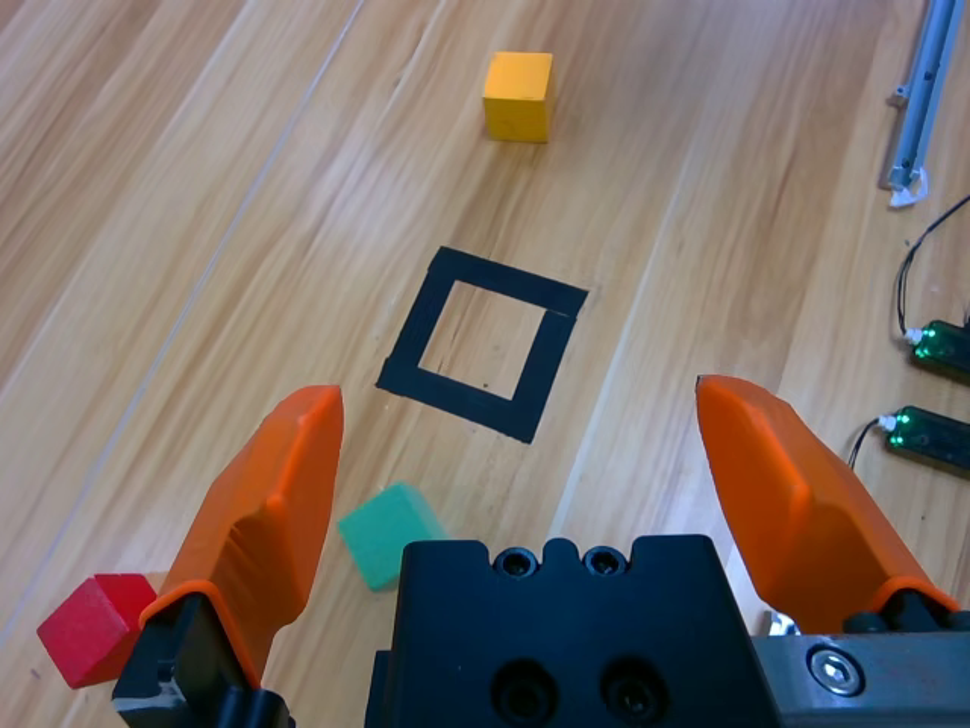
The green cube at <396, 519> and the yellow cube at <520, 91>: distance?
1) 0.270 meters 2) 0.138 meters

1

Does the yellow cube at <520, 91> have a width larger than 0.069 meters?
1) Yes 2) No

2

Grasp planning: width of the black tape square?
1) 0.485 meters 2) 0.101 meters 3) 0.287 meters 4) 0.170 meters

2

